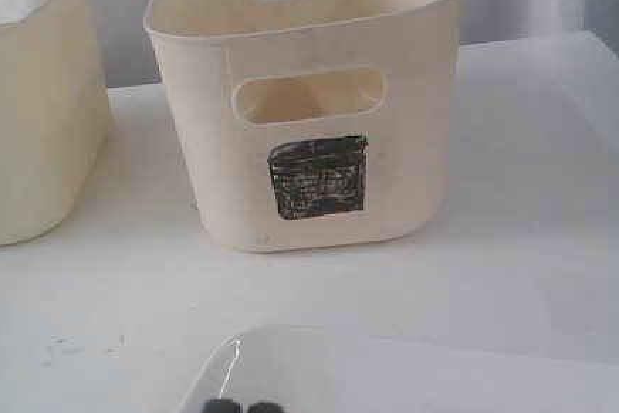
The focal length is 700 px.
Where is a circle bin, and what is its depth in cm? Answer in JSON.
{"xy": [305, 58], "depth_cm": 35.8}
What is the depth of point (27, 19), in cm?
44.7
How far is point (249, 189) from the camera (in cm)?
42.9
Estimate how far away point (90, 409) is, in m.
0.380
